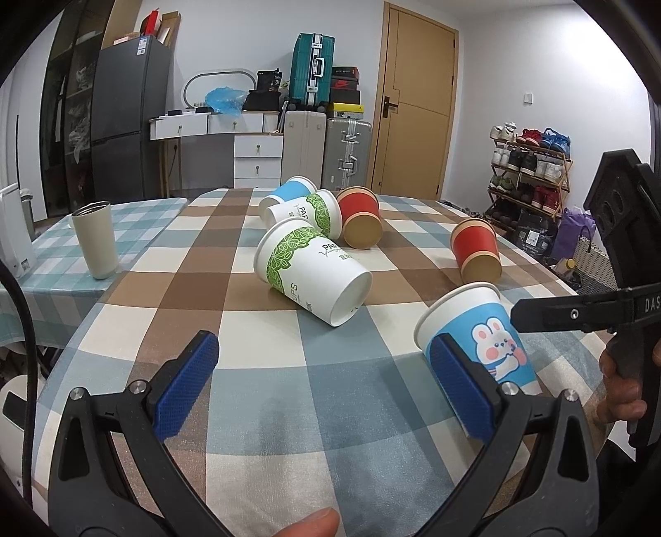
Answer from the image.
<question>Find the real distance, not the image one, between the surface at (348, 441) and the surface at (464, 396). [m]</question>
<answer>0.086 metres</answer>
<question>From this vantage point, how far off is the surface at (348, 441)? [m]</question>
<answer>0.126 metres</answer>
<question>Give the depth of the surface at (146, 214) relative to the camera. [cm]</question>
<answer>66.3 centimetres</answer>
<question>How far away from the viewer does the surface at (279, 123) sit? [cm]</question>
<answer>168.2 centimetres</answer>
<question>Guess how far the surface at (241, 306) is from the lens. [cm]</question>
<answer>23.0 centimetres</answer>
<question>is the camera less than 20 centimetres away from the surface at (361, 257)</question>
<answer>nope</answer>
